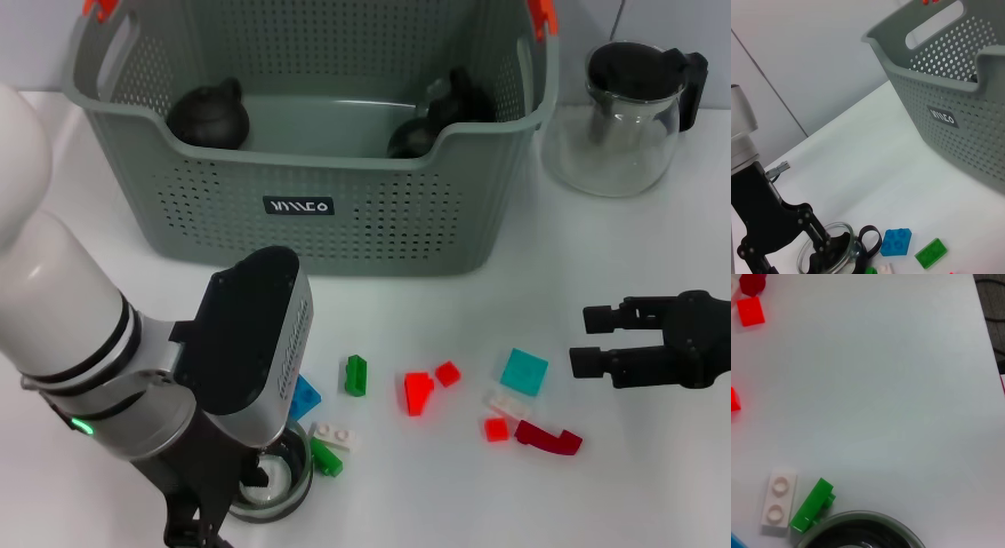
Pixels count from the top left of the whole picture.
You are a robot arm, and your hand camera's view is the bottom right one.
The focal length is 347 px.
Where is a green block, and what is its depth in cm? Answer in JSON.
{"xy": [811, 504], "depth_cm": 20.3}
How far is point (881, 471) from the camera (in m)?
0.22
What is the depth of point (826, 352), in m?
0.24
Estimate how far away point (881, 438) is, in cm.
22.9
